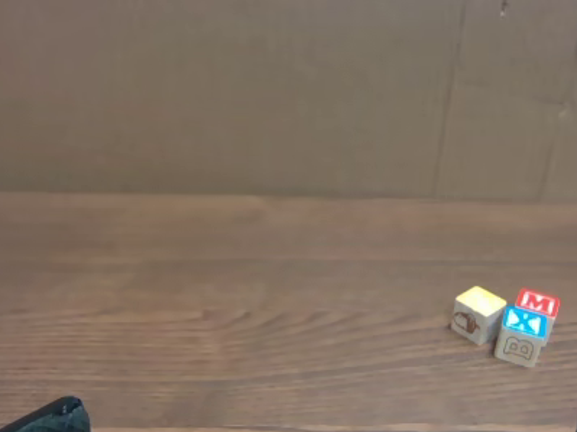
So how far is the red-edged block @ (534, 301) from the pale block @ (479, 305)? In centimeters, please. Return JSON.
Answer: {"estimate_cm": 4.7}
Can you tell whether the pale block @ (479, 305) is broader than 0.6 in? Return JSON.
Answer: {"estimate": true}
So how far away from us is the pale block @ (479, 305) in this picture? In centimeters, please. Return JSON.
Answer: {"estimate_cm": 36.3}
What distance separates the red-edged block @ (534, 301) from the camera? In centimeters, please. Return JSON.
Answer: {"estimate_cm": 37.1}
